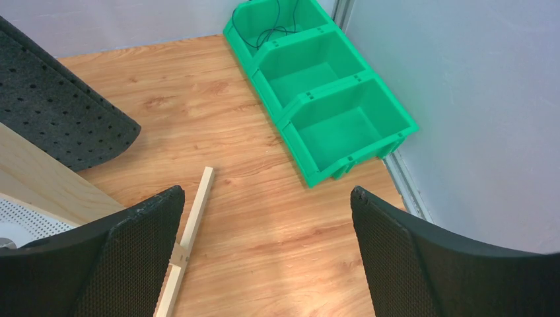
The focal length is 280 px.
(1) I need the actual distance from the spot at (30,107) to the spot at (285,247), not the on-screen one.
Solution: 13.7 inches
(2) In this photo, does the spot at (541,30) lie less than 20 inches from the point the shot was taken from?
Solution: yes
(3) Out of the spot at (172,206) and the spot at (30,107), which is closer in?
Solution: the spot at (172,206)
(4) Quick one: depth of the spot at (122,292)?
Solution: 3.6 inches
